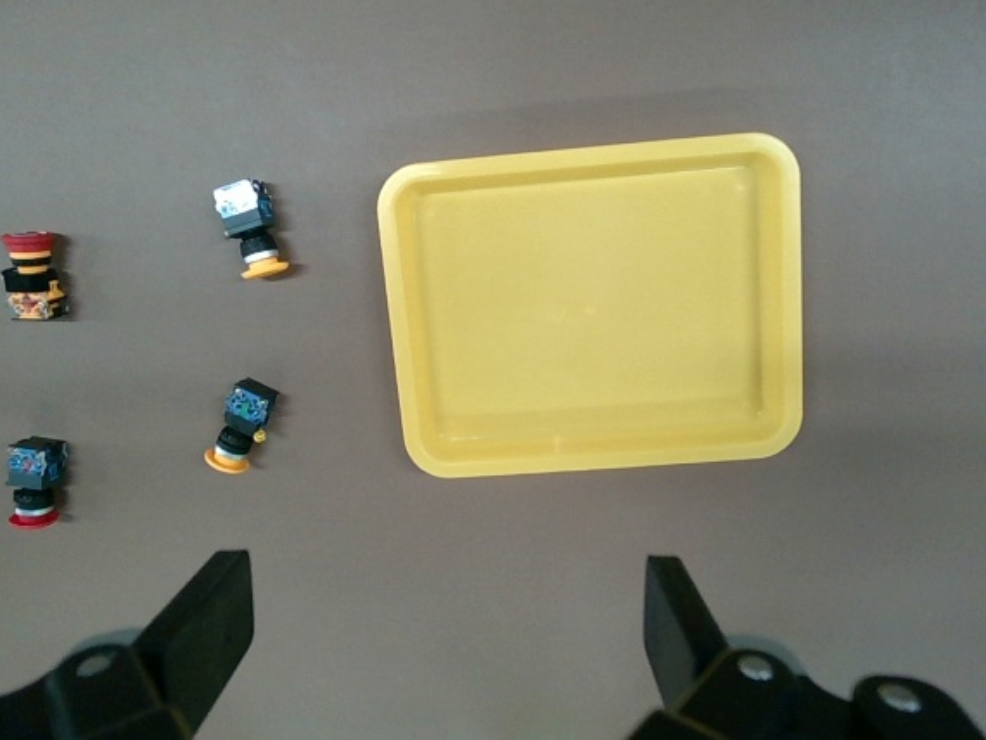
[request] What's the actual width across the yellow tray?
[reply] 331 millimeters
